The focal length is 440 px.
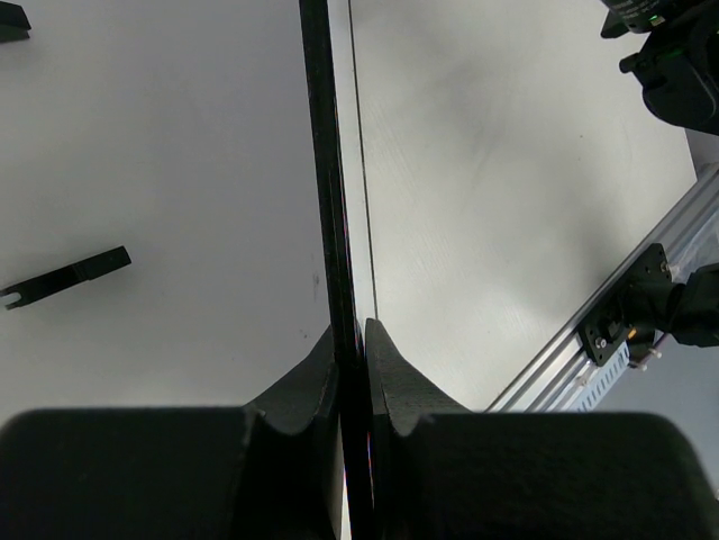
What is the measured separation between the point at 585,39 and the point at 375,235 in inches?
14.33

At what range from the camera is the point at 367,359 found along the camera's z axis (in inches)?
4.19

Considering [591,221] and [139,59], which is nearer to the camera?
[139,59]

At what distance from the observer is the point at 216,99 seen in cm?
32.2

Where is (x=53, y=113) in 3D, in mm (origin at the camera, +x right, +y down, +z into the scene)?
(-196, -104, 276)

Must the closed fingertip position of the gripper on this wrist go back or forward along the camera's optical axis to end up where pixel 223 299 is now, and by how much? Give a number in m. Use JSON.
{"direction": "forward", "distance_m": 0.188}

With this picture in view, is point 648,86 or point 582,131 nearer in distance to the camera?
point 648,86

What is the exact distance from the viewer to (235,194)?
33.4 centimetres

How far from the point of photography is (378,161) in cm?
39.1

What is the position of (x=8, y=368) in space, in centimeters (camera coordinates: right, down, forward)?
(-22.5, 5.8, 27.8)

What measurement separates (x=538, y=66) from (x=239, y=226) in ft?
1.211

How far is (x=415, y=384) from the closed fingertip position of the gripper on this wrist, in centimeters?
6.1

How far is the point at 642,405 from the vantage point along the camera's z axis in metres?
0.642

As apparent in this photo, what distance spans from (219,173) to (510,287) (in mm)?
326

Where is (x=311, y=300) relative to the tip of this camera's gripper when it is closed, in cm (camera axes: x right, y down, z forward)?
(-4.1, 0.3, 22.4)

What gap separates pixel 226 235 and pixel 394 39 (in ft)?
0.755

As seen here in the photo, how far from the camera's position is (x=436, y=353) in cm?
44.5

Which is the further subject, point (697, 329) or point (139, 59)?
point (697, 329)

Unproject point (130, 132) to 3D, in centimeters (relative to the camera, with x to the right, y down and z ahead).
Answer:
(-15.8, -9.8, 29.8)

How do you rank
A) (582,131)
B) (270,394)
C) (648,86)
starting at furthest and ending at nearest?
(582,131) > (648,86) > (270,394)

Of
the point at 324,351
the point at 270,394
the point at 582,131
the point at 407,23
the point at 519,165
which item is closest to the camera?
the point at 270,394

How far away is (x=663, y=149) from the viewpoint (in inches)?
23.95

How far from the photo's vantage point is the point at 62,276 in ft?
0.897

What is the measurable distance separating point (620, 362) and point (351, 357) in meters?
0.626

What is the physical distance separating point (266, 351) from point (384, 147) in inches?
8.02

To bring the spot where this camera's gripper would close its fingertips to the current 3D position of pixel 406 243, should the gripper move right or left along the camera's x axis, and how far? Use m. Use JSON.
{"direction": "right", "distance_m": 0.043}

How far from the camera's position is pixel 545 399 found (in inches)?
20.97
